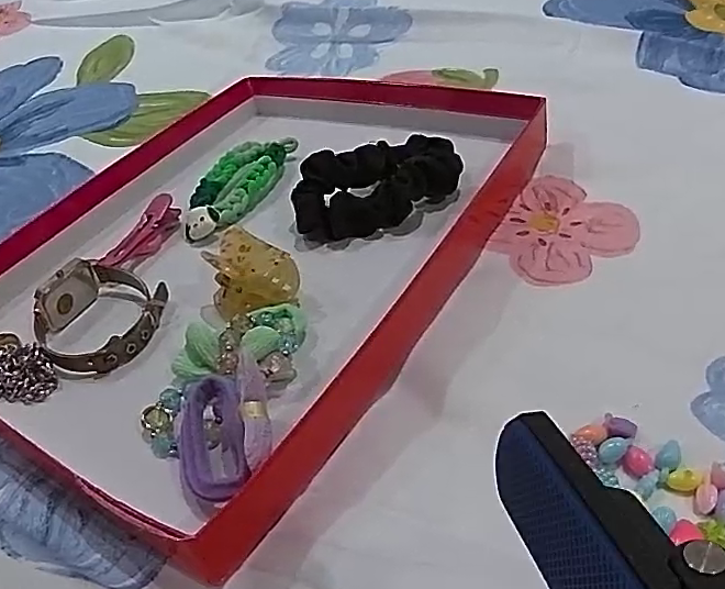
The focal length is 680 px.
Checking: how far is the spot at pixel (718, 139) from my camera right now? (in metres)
0.336 m.
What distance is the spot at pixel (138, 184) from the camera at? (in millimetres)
375 mm.
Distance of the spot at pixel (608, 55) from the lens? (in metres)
0.408 m.
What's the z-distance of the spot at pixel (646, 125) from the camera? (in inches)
13.9 in.
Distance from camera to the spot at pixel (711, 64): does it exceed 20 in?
Nope.
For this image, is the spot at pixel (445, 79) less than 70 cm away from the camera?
Yep.
